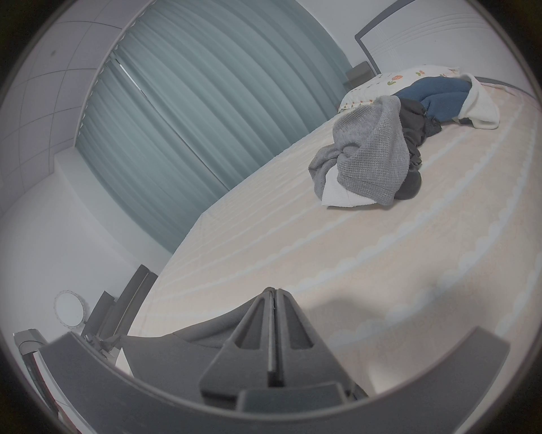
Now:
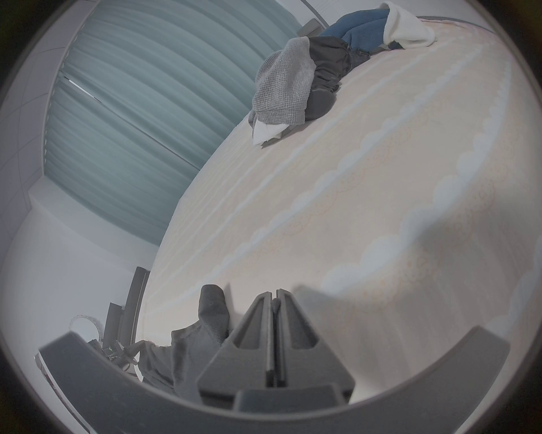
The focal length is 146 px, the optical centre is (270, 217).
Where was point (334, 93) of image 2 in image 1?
[419, 172]
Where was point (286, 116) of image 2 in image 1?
[379, 194]
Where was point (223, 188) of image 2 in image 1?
[271, 238]
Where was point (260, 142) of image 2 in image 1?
[330, 204]
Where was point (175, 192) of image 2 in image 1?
[199, 205]
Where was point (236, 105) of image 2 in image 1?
[278, 136]
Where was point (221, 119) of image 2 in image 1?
[261, 147]
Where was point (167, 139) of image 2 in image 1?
[204, 153]
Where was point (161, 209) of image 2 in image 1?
[182, 218]
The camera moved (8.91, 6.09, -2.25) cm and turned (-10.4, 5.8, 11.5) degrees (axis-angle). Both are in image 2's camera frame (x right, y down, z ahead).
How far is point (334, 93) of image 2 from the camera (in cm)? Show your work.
Match in image 1: (419, 172)
Lens distortion: too large to triangulate
Depth by eye ≈ 19.5 cm
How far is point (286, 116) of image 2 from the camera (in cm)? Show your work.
Match in image 1: (379, 194)
Lens distortion: too large to triangulate
Depth by eye ≈ 18.6 cm
